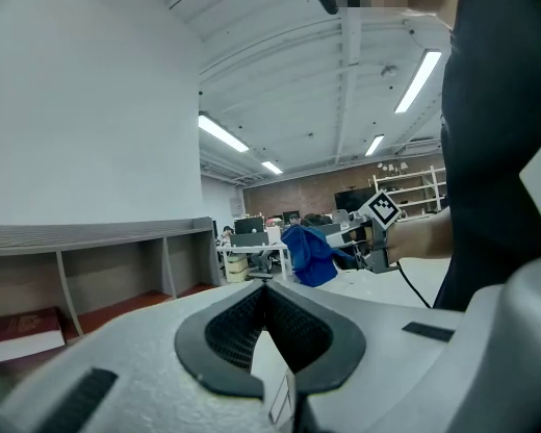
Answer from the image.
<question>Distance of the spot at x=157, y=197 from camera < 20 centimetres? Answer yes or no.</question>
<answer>no</answer>
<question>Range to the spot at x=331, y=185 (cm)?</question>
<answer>438.4 centimetres</answer>
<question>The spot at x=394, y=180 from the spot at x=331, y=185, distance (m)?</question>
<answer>1.967 metres</answer>
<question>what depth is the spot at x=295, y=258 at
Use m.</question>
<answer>0.301 metres</answer>
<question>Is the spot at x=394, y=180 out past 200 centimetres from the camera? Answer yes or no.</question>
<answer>yes</answer>
